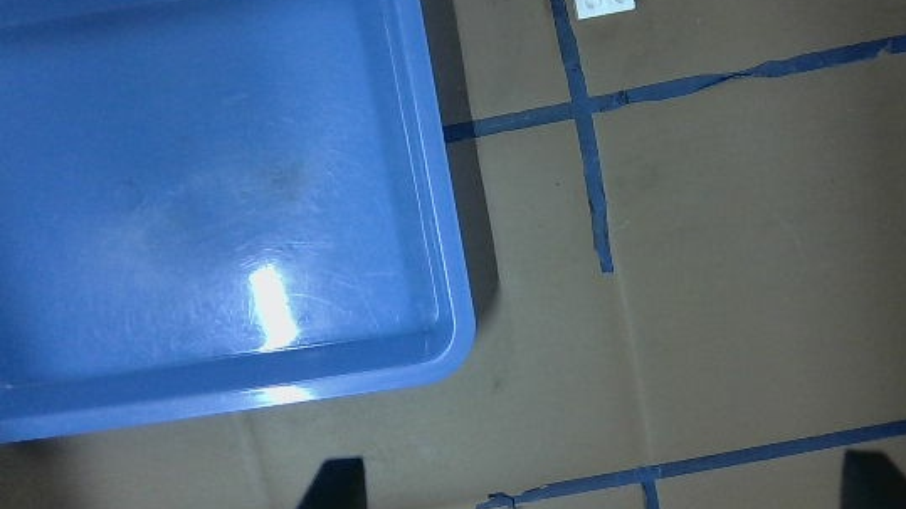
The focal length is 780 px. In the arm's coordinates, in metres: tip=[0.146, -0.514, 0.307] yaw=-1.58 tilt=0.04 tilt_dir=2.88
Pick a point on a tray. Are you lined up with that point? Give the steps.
Tray: at (229, 230)
Where the gripper would land: (568, 216)
Gap right in the image ≈ -0.206 m
Gap up in the image ≈ -0.005 m
Image right, in the arm's axes = (cos(yaw), sin(yaw)) = (cos(-1.58), sin(-1.58)) = (-0.009, -1.000)
Image up, in the arm's axes = (-sin(yaw), cos(yaw)) = (1.000, -0.009)
Move = gap right × image right + gap up × image up = -0.206 × (-0.009, -1.000) + (-0.005) × (1.000, -0.009) = (-0.003, 0.206) m
Goal = tip + move = (0.146, -0.514) + (-0.003, 0.206) = (0.143, -0.308) m
Distance to move = √((-0.003)² + 0.206²) = 0.206 m
Lined up (within 0.02 m)? 0.206 ≥ 0.02, so no
